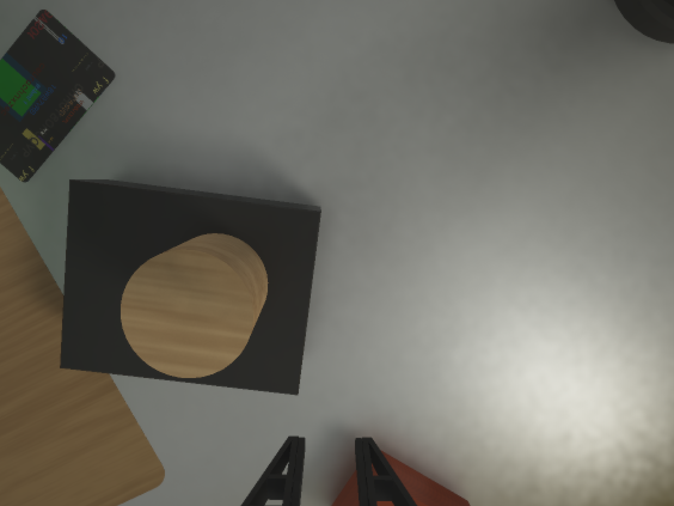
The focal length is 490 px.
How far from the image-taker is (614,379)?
0.32 metres

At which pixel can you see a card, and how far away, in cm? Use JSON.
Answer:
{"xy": [34, 96], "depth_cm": 28.1}

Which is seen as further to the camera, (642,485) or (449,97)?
(642,485)

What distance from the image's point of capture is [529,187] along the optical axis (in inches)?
11.87

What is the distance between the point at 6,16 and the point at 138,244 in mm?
159

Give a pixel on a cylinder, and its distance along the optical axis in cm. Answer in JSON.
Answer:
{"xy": [195, 305], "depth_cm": 19.5}

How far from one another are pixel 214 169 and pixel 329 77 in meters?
0.09

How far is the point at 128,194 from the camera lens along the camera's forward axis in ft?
0.81

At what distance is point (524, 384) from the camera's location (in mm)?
320

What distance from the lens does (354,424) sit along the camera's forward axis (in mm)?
320

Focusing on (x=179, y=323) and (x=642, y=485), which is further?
(x=642, y=485)

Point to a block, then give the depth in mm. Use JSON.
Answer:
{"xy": [427, 494], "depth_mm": 304}

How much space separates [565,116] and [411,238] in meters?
0.12

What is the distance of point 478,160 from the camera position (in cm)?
29.8

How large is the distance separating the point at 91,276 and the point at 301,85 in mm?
157

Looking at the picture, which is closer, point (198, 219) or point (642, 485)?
point (198, 219)

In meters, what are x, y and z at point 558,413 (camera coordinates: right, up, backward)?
(0.144, -0.104, -0.324)

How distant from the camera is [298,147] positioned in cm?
29.2

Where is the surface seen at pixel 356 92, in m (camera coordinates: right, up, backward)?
(0.011, 0.094, -0.289)

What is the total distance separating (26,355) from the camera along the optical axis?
30.4 cm

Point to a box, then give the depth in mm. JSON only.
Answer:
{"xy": [158, 225], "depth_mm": 248}
